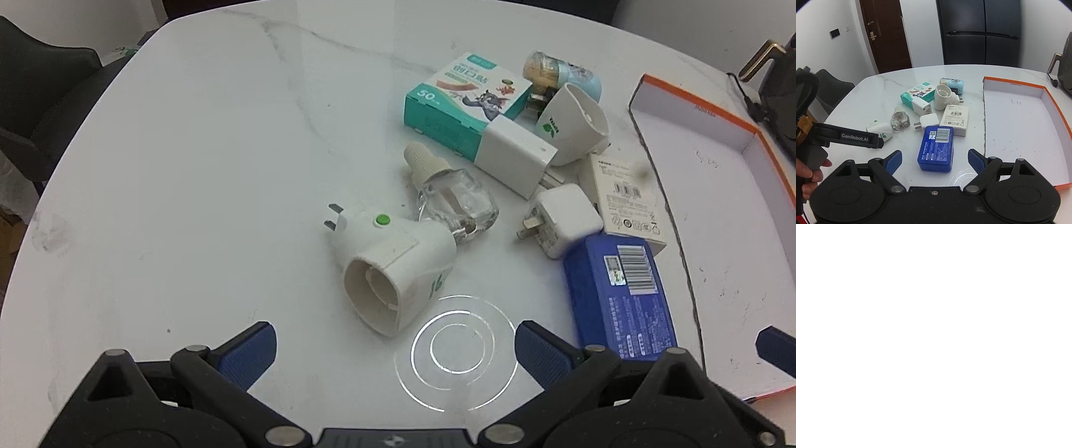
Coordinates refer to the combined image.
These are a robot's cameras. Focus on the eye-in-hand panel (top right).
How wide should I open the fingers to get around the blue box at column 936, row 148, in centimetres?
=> 5.9 cm
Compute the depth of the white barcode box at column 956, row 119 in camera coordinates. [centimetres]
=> 28.2 cm
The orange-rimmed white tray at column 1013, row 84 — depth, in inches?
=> 13.6 in
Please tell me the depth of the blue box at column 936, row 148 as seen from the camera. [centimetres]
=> 22.6 cm
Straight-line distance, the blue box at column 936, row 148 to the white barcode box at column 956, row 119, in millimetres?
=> 89 mm
